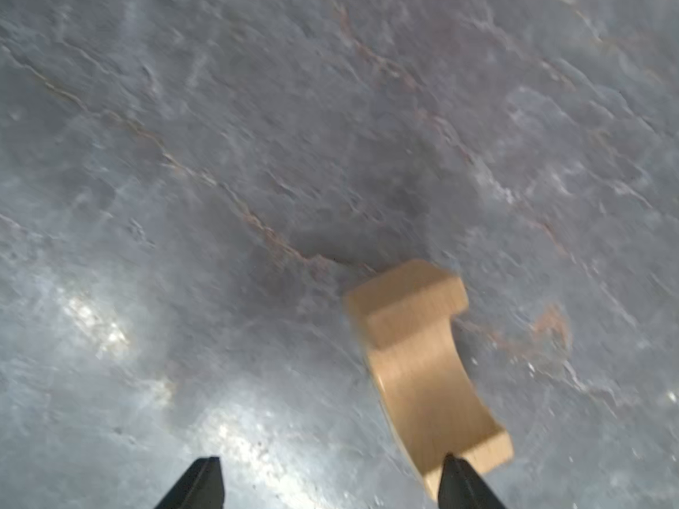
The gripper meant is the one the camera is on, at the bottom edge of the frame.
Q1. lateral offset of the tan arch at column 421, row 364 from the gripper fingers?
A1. Looks like 3.2 centimeters right.

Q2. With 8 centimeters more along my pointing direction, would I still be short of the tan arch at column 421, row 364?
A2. no

